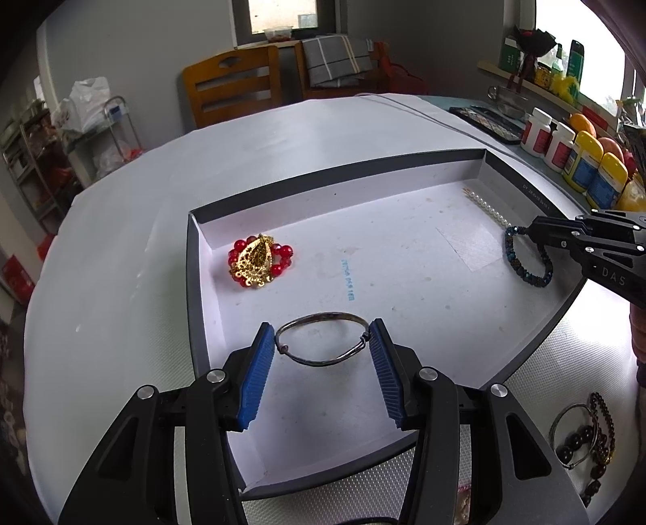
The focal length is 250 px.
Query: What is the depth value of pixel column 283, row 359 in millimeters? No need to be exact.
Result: 129 millimetres
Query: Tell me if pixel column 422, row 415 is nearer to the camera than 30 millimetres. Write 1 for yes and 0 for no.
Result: 0
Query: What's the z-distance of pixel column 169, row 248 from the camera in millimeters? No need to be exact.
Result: 190 millimetres
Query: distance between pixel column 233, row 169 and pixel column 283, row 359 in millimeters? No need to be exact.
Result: 229 millimetres
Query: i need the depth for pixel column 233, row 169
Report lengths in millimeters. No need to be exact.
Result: 263 millimetres
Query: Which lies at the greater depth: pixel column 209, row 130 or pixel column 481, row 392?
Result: pixel column 209, row 130
